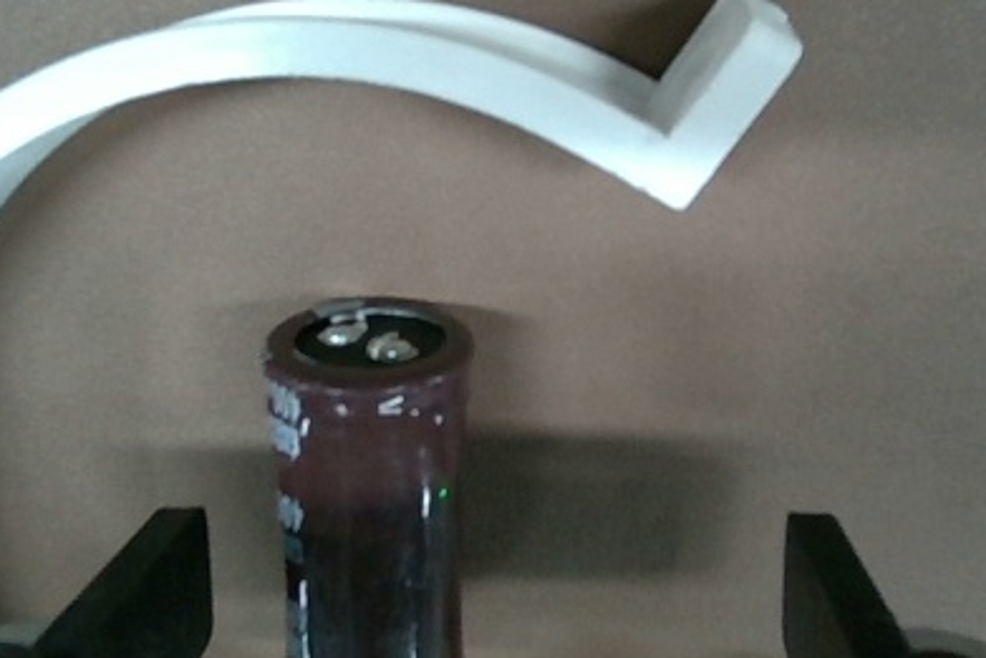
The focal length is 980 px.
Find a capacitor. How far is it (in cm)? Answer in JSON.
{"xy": [366, 374], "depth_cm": 13.1}
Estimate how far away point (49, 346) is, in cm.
15.5
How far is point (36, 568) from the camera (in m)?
0.166
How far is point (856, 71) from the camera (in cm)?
14.2
